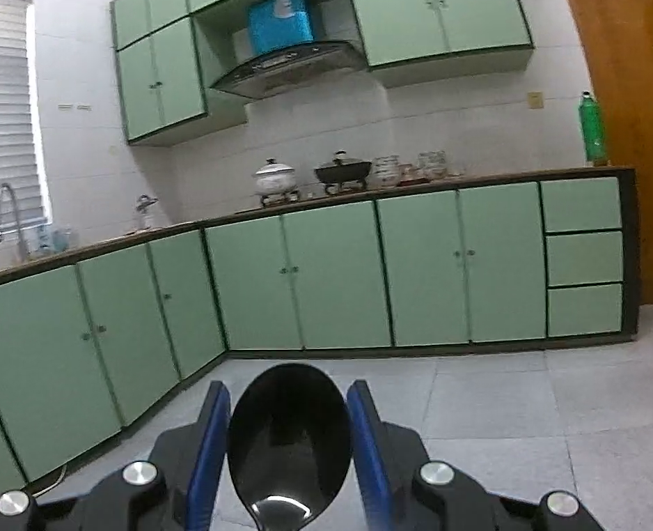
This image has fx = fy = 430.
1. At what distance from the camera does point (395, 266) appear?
About 186 centimeters
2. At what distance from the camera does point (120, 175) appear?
About 226 centimeters
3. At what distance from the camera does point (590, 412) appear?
About 117 centimeters
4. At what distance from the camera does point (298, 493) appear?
About 10 centimeters
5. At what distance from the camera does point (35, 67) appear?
About 167 centimeters
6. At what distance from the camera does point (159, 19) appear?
About 205 centimeters
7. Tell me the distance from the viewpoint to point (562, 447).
About 105 centimeters
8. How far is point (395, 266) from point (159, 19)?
About 192 centimeters
